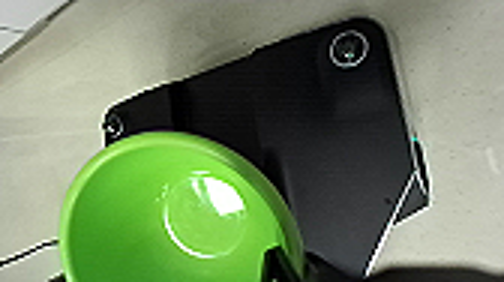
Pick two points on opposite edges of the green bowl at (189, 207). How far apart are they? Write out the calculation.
True span ~ 12.2 cm
Edge pixels: (64, 207), (283, 207)
Apparent span = 283 - 64 = 219 px
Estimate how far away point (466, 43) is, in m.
0.57
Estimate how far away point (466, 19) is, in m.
0.57
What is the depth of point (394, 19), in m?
0.62
